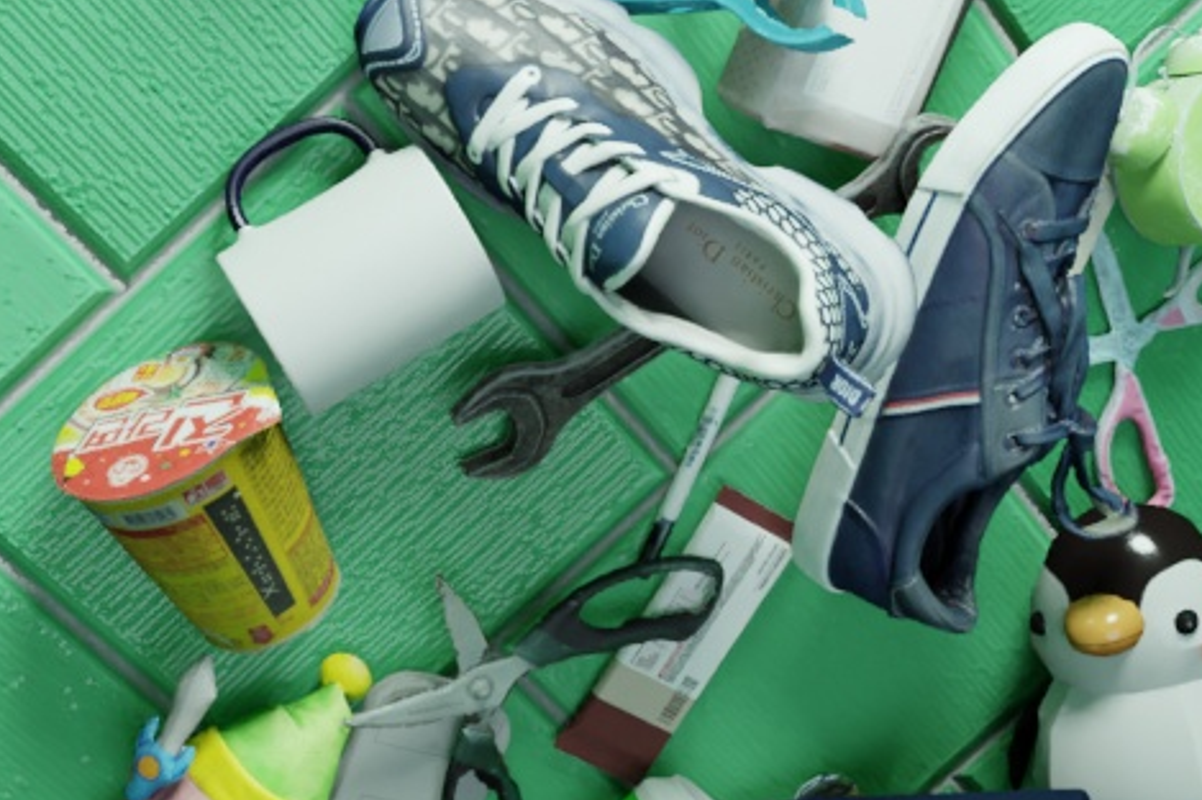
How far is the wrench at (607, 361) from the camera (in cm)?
107.0
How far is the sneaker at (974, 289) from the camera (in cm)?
108.6
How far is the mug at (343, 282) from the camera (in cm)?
100.3
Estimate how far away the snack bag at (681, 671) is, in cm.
117.0
